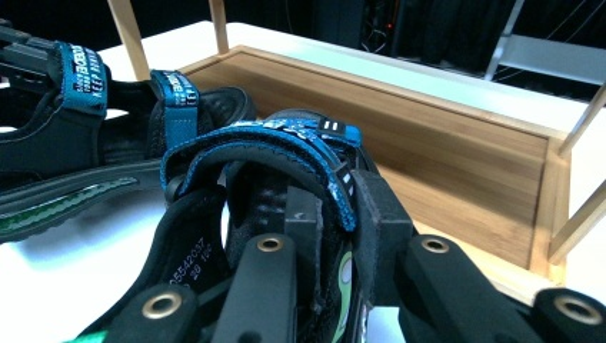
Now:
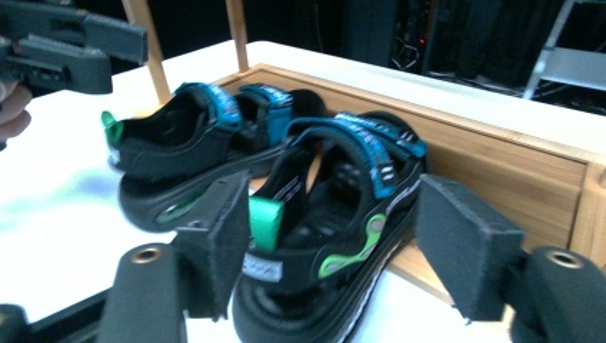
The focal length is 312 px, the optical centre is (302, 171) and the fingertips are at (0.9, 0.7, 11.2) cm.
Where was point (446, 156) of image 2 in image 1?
[430, 135]
